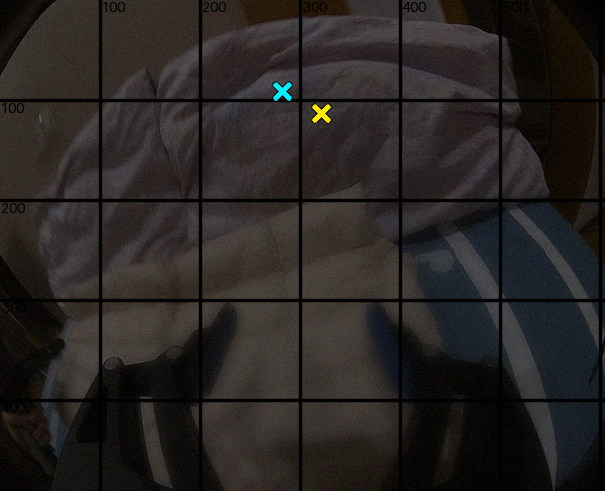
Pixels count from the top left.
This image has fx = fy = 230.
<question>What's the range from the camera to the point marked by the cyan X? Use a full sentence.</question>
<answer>From where the picture was taken, the point marked by the cyan X is about 198 millimetres away.</answer>
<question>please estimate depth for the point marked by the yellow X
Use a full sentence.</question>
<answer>The range from the camera to the point marked by the yellow X is 202 millimetres.</answer>
